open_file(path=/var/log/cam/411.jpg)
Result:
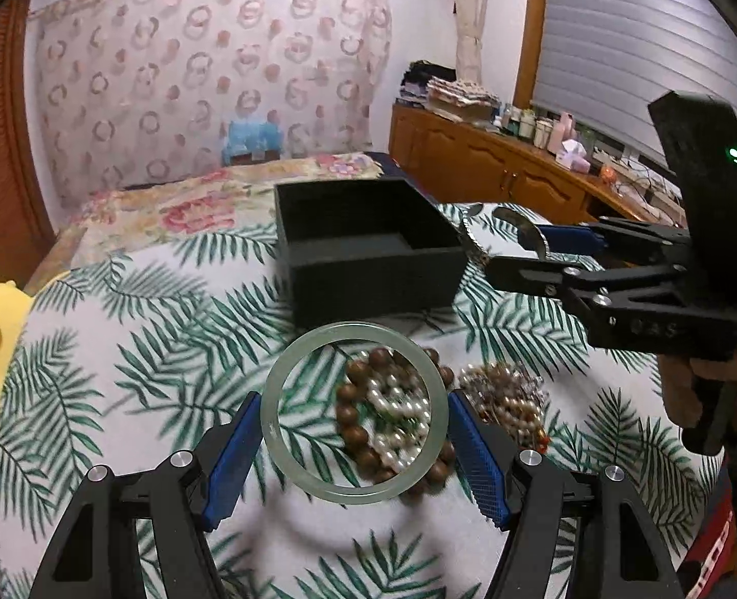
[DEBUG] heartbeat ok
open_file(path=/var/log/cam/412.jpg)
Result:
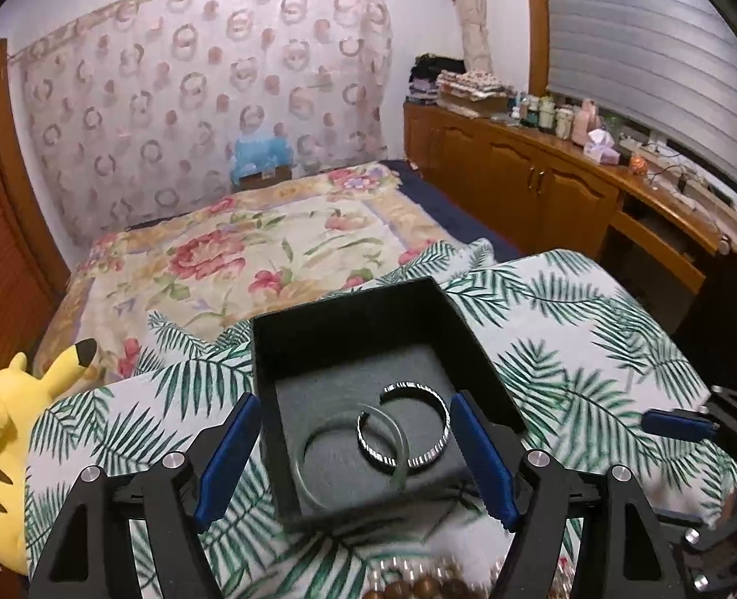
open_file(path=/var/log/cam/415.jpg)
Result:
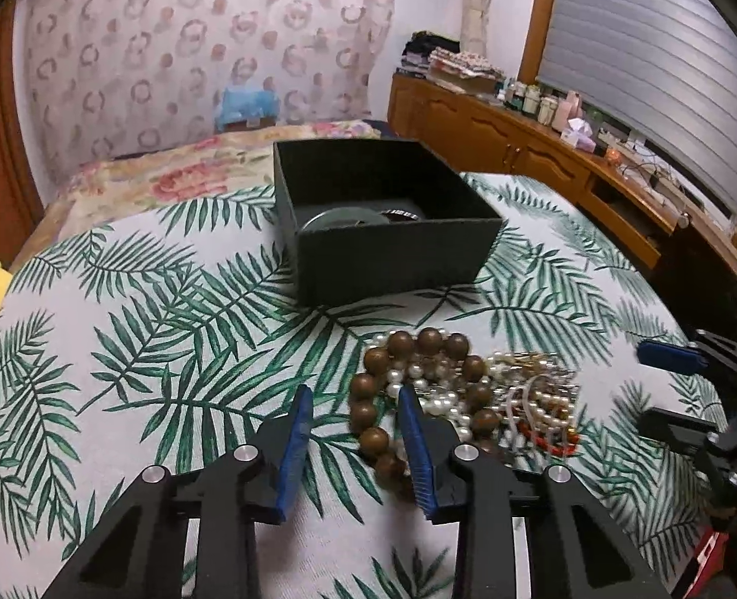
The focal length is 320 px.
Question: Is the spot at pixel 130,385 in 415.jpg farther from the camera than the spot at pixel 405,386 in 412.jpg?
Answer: Nope

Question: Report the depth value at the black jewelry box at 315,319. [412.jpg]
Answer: Approximately 8.2 inches

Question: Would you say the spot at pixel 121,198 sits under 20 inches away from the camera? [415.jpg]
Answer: Nope

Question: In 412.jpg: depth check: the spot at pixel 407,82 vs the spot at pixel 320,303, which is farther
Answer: The spot at pixel 407,82

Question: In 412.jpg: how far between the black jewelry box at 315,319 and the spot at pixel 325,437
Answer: Approximately 3.1 inches

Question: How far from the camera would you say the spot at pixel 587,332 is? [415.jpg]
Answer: Approximately 8.2 inches

